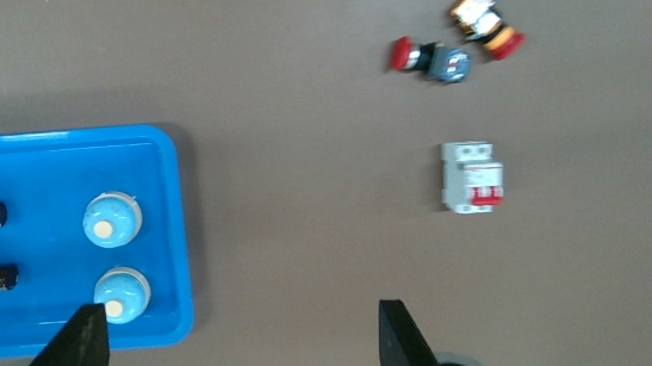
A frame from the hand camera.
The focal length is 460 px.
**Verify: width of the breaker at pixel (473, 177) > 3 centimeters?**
Yep

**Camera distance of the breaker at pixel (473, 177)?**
Roughly 48.0 centimeters

